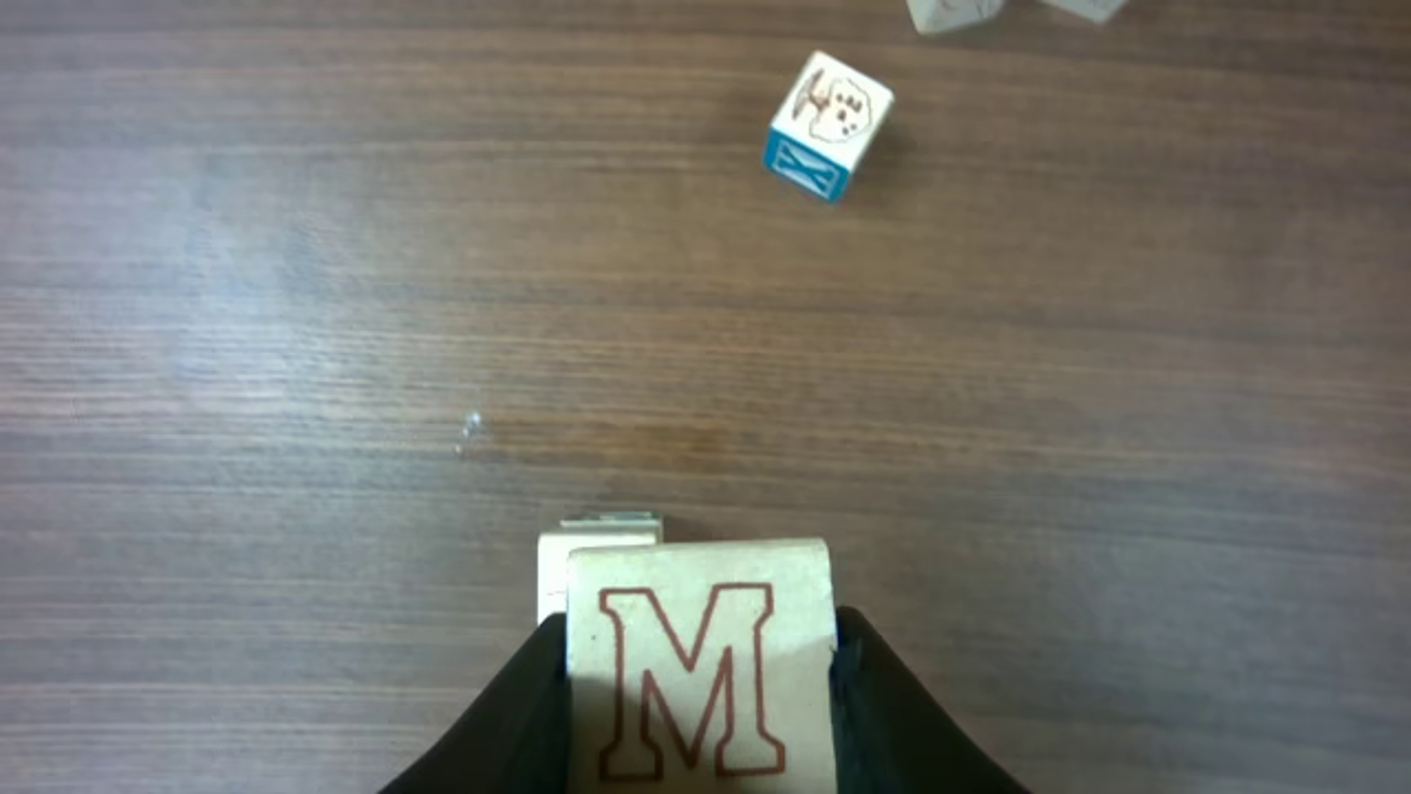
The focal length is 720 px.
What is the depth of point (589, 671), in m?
0.084
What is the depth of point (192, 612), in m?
0.238
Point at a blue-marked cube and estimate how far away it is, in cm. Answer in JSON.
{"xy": [832, 126], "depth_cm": 22.5}
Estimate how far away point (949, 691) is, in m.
0.239
